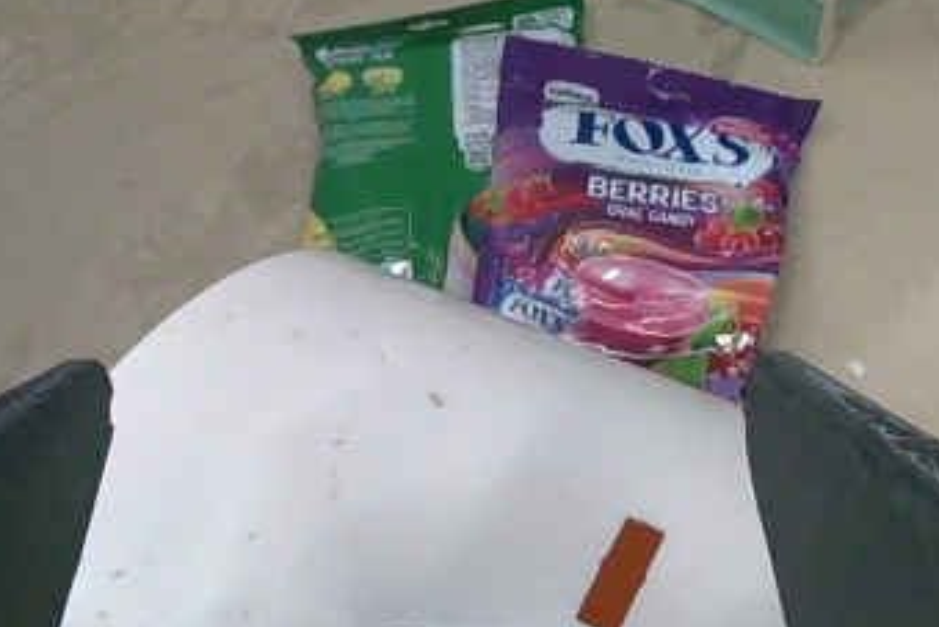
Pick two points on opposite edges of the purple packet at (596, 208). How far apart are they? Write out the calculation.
Real span ≈ 11.8 cm
Endpoints: (493, 185), (781, 251)
Span in pixels = √((781 − 493)² + (251 − 185)²) = 295 px
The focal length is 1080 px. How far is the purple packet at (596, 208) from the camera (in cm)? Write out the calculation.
Depth = focal length × real span ÷ span in pixels = 1080 × 11.8 ÷ 295 = 43.2 cm
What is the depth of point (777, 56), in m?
0.49
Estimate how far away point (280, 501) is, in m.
0.19
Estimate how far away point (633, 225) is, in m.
0.43
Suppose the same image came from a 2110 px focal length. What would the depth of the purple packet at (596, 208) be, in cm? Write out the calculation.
Depth = focal length × real span ÷ span in pixels = 2110 × 11.8 ÷ 295 = 84.4 cm
